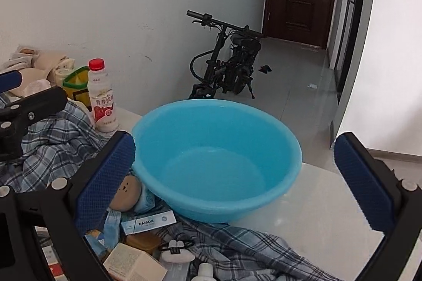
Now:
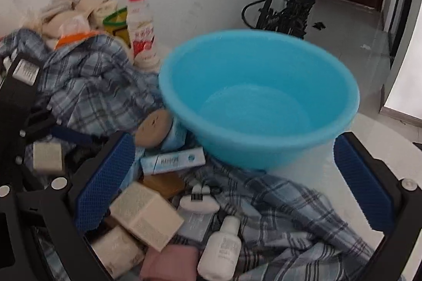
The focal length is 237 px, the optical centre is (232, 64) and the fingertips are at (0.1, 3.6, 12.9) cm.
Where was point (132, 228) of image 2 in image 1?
[128, 280]
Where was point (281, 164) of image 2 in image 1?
[241, 217]
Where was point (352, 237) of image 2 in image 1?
[310, 267]
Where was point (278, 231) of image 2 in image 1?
[246, 270]
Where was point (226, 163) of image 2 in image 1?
[193, 220]
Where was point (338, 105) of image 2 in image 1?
[285, 165]
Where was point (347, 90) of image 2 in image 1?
[291, 151]
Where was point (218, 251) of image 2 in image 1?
out of view
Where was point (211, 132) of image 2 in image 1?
[177, 199]
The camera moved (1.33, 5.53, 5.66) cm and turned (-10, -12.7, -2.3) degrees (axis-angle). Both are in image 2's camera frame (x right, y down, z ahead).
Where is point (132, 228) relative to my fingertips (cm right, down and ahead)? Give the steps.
Match in image 1: (128, 280)
Lens distortion: too large to triangulate
Depth by eye: about 18.6 cm
Right of the camera: about -10.3 cm
Down from the camera: about 17.0 cm
Offset = (right, down, depth) - fingertips = (-10.3, 17.0, 18.6) - (0.1, 3.6, 12.9) = (-10.4, 13.4, 5.7) cm
Between the fingers? no
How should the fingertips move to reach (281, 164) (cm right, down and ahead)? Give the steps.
Match in image 1: (241, 217)
Lens distortion: too large to triangulate
Depth by eye: about 32.9 cm
Right of the camera: about 7.4 cm
Down from the camera: about 15.0 cm
Offset = (right, down, depth) - fingertips = (7.4, 15.0, 32.9) - (0.1, 3.6, 12.9) = (7.3, 11.4, 20.0) cm
Between the fingers? no
